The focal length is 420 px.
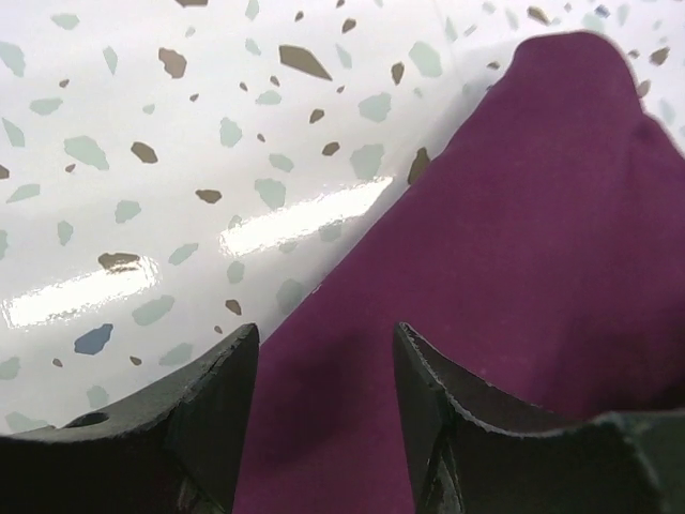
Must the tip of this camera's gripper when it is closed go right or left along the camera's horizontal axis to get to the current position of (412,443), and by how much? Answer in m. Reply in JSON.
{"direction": "right", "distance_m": 0.025}

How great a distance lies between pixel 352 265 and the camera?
0.193m

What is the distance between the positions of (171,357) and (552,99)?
0.752ft

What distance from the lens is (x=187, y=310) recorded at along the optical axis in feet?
0.704

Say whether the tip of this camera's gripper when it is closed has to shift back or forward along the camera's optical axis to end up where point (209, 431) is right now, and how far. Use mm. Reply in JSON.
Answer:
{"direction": "back", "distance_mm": 58}

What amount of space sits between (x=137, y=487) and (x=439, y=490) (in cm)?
5.4

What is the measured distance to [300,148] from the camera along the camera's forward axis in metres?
0.232

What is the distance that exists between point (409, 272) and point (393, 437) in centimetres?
6.8

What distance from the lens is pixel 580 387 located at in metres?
0.204

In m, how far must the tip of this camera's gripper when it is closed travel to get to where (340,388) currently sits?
0.035

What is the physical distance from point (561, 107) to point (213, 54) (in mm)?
180

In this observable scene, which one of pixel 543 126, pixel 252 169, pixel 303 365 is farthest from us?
pixel 252 169

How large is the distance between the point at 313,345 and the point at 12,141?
0.173 meters

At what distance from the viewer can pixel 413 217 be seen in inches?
7.61

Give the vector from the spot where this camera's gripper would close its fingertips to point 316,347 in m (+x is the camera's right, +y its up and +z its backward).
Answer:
(-0.006, -0.012, -0.027)

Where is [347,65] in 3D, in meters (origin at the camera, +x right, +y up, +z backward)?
(-0.001, 0.112, -0.240)

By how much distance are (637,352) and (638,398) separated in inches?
0.92

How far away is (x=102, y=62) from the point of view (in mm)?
207

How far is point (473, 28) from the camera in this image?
26.2cm

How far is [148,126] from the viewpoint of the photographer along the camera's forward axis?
0.212m

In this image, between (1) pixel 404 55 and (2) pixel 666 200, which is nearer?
(2) pixel 666 200

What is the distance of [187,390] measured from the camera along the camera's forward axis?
87 millimetres

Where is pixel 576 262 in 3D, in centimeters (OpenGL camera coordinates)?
(10.7, -0.1, -19.5)

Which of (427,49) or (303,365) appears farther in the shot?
(427,49)

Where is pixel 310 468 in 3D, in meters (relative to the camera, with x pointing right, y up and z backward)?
(-0.015, -0.082, -0.163)

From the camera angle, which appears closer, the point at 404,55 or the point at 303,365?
the point at 303,365

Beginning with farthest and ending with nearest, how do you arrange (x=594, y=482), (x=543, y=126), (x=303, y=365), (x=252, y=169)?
(x=252, y=169) > (x=543, y=126) > (x=303, y=365) > (x=594, y=482)
